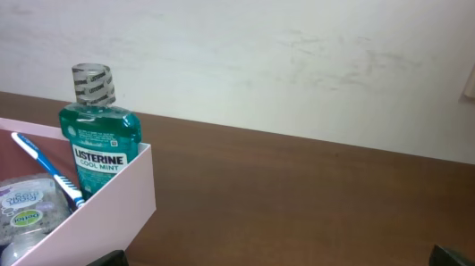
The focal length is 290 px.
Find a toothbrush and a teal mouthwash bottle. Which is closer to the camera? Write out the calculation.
Toothbrush: pixel (24, 143), depth ~ 32.7 cm
Teal mouthwash bottle: pixel (99, 125), depth ~ 27.7 cm
Comparison: 27.7 < 32.7
Answer: teal mouthwash bottle
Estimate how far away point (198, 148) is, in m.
0.52
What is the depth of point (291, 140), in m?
0.61
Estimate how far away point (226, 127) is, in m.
0.63
